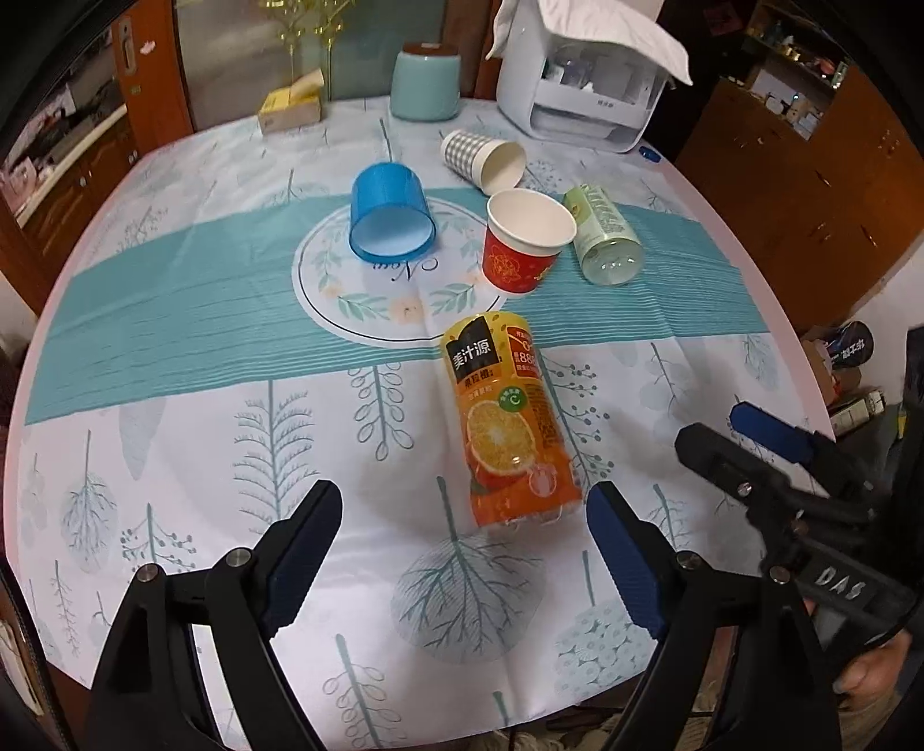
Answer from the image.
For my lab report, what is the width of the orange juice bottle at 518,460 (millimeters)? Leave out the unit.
50
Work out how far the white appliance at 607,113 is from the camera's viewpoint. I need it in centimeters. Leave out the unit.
39.8
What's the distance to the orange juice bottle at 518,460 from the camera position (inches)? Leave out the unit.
6.9
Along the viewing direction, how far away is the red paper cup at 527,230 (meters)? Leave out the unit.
0.243
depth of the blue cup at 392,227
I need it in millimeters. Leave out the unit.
260
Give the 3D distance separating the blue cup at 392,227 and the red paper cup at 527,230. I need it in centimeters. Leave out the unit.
10.6
